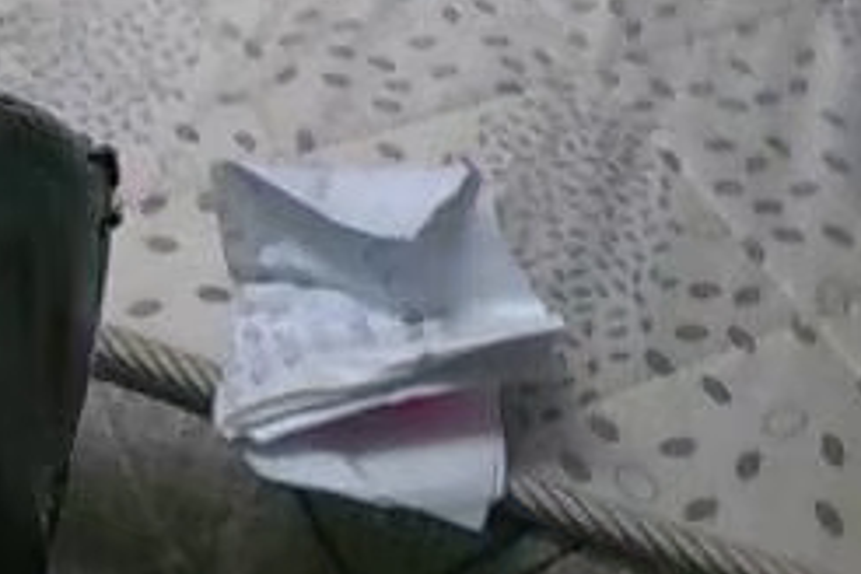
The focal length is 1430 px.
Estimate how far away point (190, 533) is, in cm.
32.7
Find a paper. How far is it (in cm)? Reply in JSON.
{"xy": [390, 313], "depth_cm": 32.6}
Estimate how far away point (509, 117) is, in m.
0.395
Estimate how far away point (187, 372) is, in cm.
33.2
